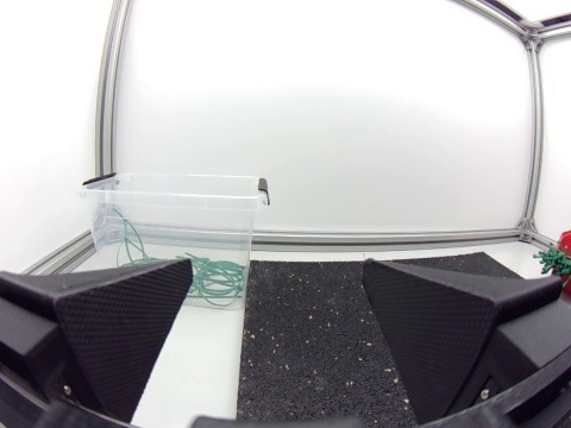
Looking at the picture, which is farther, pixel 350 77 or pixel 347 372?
pixel 350 77

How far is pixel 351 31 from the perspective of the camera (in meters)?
0.532

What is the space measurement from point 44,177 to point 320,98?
0.610 metres

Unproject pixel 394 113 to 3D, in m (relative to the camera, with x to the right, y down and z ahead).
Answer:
(0.271, -0.243, 0.594)

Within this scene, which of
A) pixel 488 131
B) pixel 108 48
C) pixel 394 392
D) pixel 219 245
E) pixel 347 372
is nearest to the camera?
pixel 394 392

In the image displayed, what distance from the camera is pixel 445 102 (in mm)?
595

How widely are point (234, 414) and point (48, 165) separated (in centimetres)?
50.6

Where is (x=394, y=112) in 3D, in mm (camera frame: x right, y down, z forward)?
(271, -246, 594)

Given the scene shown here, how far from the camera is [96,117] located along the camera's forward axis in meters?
0.489

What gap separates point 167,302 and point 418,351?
0.271 feet

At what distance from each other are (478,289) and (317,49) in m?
0.635

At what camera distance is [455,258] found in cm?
55.3

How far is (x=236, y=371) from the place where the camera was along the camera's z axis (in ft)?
0.861

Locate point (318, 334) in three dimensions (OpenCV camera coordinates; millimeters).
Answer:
(43, 156, 322)

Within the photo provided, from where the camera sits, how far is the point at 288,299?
401 mm

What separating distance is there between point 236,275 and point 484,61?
2.967 feet

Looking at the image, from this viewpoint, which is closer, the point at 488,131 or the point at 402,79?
the point at 402,79

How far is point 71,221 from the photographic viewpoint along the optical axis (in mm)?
442

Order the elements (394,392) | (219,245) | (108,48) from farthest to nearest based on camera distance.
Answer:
(108,48), (219,245), (394,392)

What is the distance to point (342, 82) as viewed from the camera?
56.7cm

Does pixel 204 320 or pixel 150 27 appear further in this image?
pixel 150 27

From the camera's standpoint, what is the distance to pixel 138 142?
56.5 centimetres

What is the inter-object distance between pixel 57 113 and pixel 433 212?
0.930m
